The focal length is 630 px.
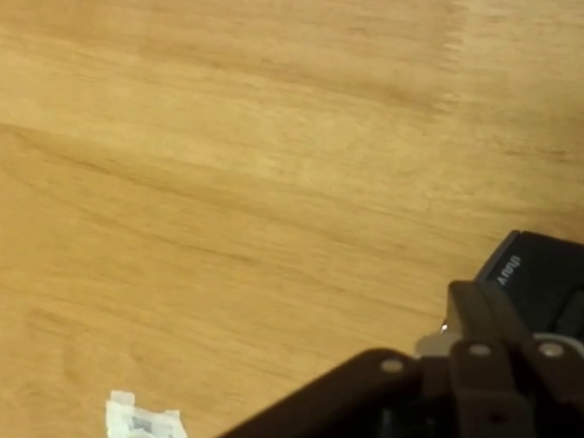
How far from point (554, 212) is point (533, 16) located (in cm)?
6.0

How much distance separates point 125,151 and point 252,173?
5.8 cm

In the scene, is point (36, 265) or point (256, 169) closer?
point (256, 169)

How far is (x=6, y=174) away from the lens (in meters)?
0.29

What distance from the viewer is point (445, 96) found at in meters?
0.20

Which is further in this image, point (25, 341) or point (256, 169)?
point (25, 341)

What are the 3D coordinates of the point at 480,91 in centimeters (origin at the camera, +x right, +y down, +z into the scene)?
(6.0, -4.1, 19.7)

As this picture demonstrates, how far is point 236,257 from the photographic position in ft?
0.80

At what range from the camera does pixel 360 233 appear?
21.9 cm

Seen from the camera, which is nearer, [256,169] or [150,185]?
[256,169]

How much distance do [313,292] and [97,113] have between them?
11.6 cm

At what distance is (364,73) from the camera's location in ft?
0.70

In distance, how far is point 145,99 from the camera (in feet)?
0.84

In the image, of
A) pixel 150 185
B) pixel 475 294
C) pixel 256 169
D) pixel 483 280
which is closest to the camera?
pixel 475 294

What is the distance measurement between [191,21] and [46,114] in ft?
0.26

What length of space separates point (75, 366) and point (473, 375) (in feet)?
0.70

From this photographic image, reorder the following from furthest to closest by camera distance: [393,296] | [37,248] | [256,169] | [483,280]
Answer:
[37,248], [256,169], [393,296], [483,280]

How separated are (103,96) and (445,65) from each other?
0.14m

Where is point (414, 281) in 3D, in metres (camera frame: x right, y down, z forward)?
(0.042, 0.022, 0.211)

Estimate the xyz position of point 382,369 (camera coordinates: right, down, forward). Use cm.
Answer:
(1.7, 2.8, 11.5)

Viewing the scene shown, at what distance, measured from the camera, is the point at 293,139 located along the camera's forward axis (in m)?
0.23

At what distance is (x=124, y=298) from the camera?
0.879ft

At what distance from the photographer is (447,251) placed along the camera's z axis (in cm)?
20.5
